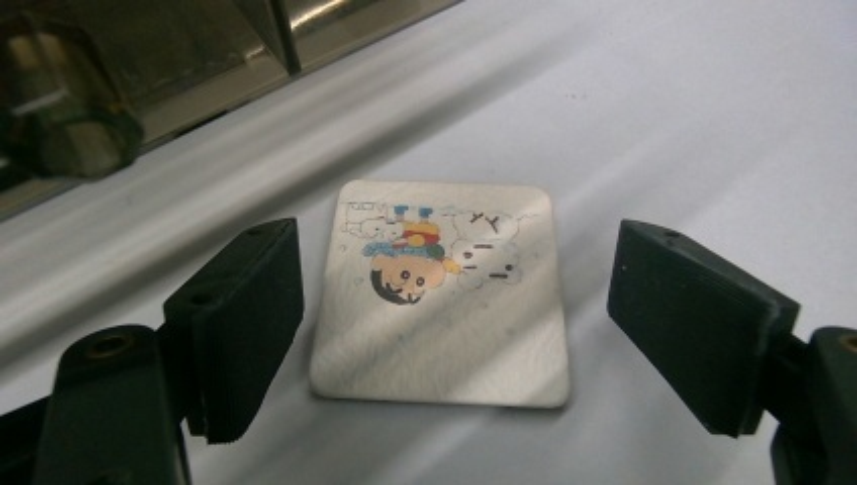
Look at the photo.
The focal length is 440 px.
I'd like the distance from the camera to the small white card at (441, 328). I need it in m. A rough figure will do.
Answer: Somewhere near 0.10 m.
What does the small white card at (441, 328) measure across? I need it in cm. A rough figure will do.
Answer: Something like 6 cm.
